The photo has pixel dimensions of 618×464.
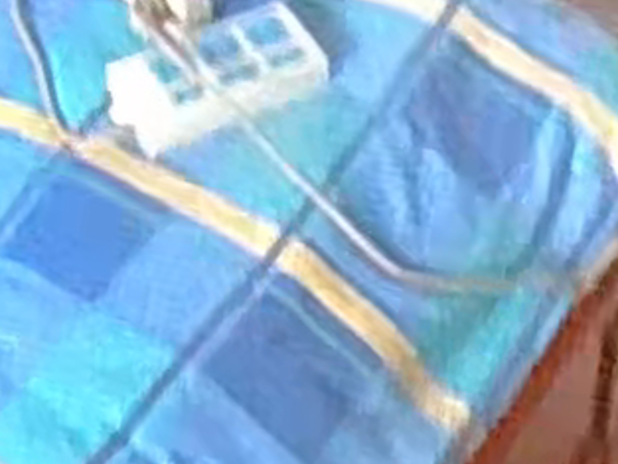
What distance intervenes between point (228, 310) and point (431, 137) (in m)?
0.206

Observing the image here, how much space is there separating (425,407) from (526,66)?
27.4 centimetres

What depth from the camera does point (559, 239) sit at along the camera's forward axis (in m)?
1.083

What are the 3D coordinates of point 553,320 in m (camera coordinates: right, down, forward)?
(0.172, 0.063, 1.070)

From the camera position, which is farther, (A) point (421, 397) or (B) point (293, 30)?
(B) point (293, 30)

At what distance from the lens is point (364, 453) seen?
974mm

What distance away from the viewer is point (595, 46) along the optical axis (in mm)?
1143

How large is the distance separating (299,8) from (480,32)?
13.7cm

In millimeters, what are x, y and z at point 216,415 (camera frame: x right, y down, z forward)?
(-59, 117, 935)

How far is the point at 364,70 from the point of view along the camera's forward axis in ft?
3.617

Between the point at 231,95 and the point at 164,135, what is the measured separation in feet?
0.185

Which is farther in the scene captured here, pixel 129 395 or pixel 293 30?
pixel 293 30

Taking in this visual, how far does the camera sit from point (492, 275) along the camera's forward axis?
3.472 feet

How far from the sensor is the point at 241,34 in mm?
1106

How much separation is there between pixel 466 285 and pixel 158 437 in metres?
0.258

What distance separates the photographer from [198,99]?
3.477ft

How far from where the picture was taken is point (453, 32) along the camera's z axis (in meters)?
1.119

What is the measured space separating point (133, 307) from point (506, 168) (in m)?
0.288

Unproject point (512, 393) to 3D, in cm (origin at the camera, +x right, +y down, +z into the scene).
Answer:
(14.0, 11.3, 104.9)

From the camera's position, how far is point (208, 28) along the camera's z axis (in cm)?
111.3
